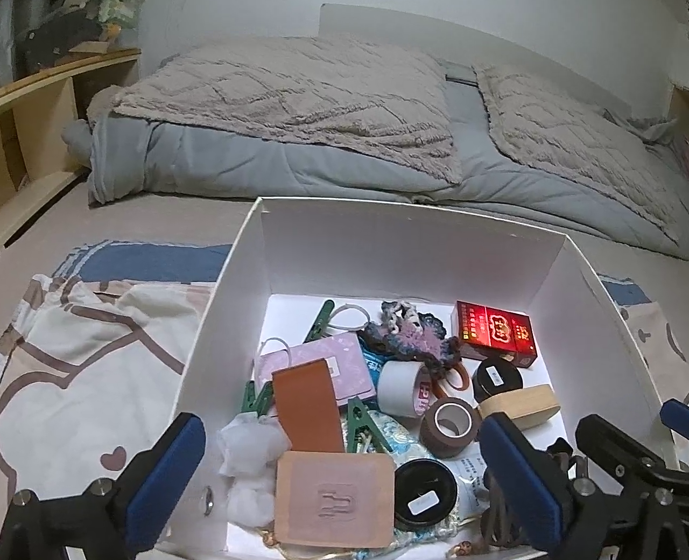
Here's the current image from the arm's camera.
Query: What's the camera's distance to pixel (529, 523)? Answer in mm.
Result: It's about 59 mm away.
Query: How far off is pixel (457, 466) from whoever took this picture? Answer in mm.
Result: Looks like 210 mm.
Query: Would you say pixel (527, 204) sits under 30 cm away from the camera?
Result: No
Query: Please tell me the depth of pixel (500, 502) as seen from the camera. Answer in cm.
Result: 15.3 cm, roughly.
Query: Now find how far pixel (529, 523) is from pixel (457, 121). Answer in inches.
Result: I get 32.1 in.
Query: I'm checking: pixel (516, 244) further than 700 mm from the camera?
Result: No
